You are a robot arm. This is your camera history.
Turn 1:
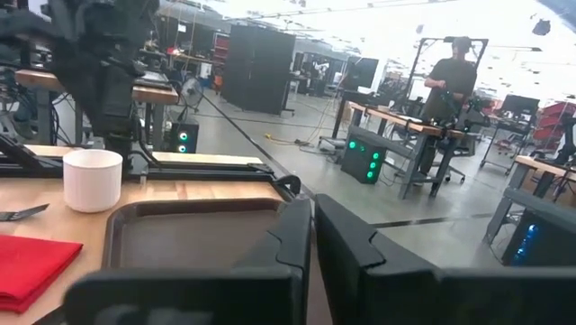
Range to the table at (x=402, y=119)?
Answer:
about 334 centimeters
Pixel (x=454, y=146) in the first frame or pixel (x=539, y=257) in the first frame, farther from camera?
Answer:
pixel (x=454, y=146) in the first frame
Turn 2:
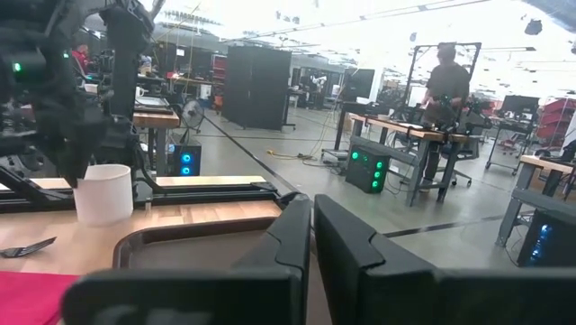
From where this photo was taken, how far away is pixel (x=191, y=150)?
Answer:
about 265 centimeters
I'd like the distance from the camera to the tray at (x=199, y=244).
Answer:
about 55 centimeters
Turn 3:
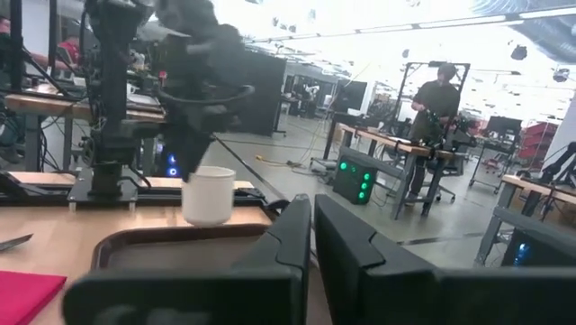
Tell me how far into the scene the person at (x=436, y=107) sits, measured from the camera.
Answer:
about 343 centimeters
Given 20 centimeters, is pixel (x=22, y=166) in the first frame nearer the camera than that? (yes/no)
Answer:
no
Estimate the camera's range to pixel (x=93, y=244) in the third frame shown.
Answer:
about 49 centimeters
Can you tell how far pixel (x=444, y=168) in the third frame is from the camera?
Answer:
about 363 centimeters
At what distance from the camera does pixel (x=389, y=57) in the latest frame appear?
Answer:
about 553 centimeters
